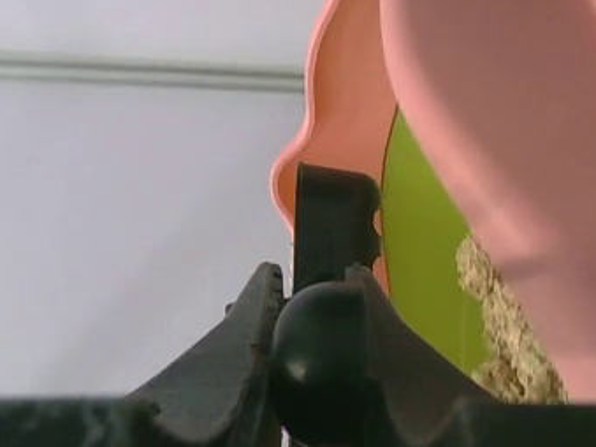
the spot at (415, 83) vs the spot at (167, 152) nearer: spot at (415, 83)
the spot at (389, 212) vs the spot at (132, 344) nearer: spot at (389, 212)
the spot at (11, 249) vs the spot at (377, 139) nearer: spot at (377, 139)
